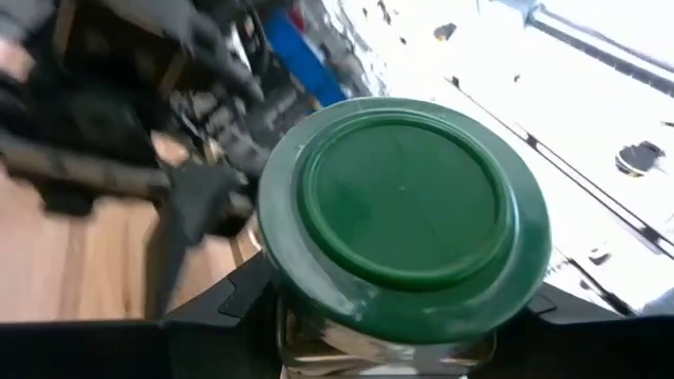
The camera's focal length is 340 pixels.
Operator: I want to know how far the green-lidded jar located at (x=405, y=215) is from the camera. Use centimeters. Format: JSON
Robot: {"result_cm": 6.0}
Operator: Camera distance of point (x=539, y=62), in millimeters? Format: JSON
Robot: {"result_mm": 3294}
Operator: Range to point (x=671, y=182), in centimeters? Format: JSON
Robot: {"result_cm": 298.5}
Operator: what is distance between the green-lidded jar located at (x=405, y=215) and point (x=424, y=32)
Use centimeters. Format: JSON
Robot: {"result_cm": 406.7}
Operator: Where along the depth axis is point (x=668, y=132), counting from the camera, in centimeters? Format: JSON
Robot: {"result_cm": 294.6}
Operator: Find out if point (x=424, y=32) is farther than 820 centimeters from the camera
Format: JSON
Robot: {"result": false}
